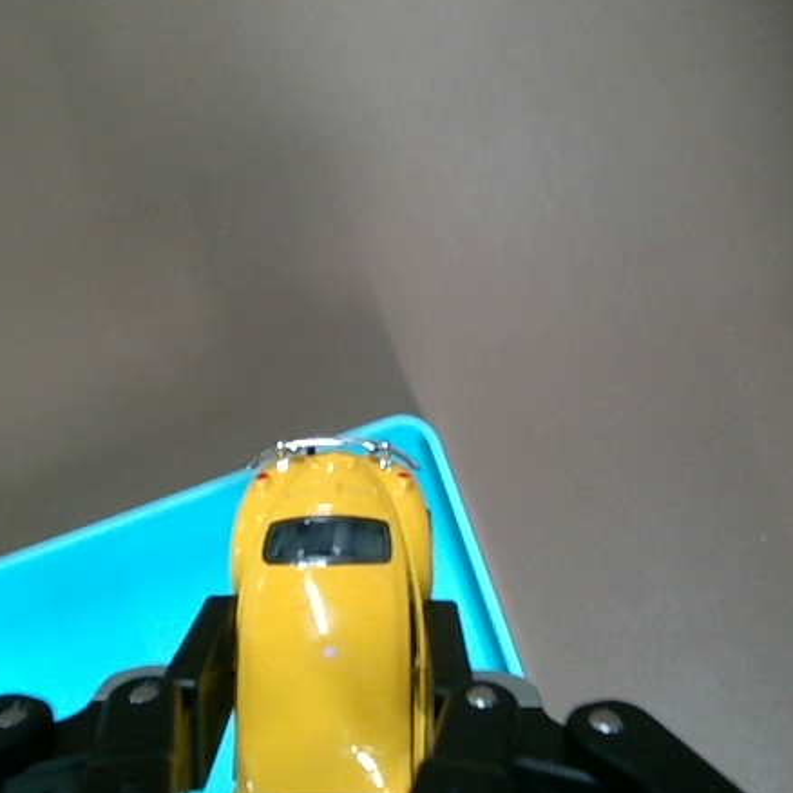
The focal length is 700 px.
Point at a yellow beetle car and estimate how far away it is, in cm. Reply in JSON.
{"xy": [334, 535], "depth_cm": 13.6}
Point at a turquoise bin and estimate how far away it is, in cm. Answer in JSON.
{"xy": [100, 600], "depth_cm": 38.9}
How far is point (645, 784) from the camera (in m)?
0.09
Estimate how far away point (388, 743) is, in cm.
12.3
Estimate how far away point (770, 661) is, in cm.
33.6
